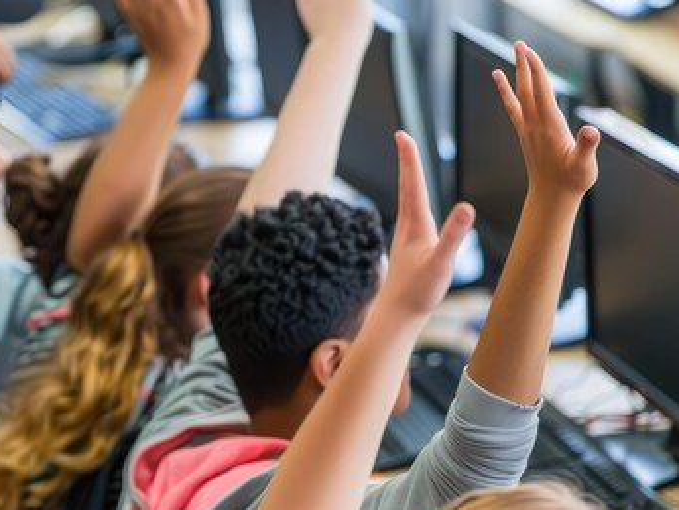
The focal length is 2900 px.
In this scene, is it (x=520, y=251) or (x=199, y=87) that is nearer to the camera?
(x=520, y=251)

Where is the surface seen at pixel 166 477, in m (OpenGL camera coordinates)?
(-0.19, -0.24, -3.16)

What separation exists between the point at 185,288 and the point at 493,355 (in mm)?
1240

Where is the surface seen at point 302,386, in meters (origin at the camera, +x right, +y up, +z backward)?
(-0.04, -0.14, -3.18)

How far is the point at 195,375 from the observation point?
3380mm

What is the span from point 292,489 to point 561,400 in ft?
5.94

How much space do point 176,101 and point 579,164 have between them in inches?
56.2

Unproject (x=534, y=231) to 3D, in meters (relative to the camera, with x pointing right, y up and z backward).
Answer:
(0.17, 0.02, -2.51)

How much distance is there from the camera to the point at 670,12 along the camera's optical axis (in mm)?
6393

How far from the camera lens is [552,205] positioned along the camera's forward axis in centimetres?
250

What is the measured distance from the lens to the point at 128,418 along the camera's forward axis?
3.64m

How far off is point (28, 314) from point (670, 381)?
897 millimetres

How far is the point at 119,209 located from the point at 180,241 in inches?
8.7

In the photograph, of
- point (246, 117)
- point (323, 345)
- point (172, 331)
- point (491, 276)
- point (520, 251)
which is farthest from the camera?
point (246, 117)

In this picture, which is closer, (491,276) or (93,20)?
(491,276)

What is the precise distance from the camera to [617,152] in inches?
151

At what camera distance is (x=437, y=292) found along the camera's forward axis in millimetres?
2525

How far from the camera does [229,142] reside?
19.5 ft

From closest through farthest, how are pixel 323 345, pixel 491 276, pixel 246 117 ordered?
pixel 323 345
pixel 491 276
pixel 246 117

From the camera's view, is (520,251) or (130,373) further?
(130,373)

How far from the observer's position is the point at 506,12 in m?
8.16

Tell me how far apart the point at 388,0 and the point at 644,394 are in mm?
4244

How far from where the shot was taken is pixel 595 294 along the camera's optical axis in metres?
4.11
